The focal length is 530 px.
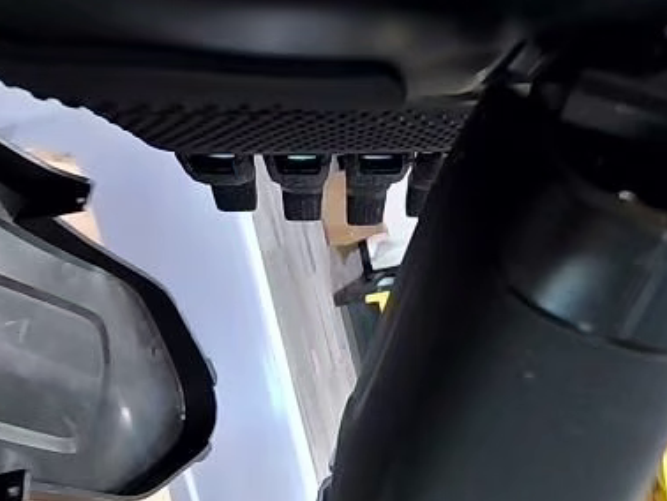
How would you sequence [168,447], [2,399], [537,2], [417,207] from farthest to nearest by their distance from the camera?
[168,447], [2,399], [417,207], [537,2]

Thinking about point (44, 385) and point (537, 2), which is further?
point (44, 385)

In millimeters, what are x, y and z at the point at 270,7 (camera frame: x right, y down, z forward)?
(-6, -23, 52)

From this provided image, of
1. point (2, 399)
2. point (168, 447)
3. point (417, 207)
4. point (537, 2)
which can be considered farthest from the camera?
point (168, 447)

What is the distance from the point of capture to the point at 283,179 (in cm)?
13.8

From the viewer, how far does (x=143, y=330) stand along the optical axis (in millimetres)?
303

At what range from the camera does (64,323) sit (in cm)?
25.4

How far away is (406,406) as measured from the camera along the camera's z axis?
67mm

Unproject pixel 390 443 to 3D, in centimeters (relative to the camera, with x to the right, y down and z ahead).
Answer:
(0.8, 2.6, 7.0)

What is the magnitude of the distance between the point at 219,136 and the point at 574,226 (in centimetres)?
5.8

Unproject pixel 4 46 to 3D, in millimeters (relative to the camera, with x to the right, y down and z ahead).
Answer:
(-35, -22, 58)

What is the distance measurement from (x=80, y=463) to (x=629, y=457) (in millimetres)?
252

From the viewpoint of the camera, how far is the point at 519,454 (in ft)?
0.205

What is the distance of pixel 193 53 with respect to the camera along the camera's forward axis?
0.057m

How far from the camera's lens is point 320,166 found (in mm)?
131

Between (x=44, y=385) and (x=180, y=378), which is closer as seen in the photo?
(x=44, y=385)

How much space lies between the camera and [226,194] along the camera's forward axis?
0.147m

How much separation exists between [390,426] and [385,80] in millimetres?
43

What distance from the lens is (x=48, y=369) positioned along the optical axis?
24.2 centimetres

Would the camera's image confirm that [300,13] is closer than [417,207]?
Yes

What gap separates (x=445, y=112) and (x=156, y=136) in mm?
46

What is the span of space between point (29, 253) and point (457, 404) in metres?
0.239

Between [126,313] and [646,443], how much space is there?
277 millimetres
